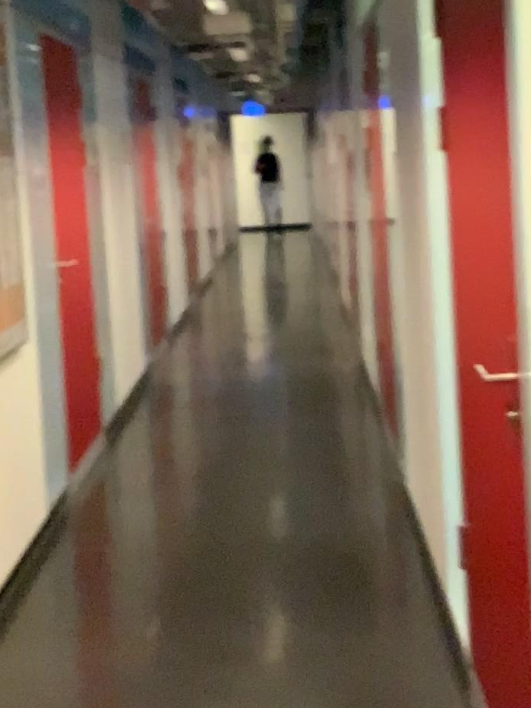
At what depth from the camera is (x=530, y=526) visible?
2151 millimetres

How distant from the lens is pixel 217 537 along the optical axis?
4943mm

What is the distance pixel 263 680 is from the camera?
12.0 ft

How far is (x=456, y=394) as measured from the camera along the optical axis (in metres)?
3.19

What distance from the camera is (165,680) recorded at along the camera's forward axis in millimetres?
3741

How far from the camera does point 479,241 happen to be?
9.72 ft

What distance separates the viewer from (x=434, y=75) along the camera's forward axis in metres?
2.73

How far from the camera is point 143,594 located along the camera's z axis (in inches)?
174
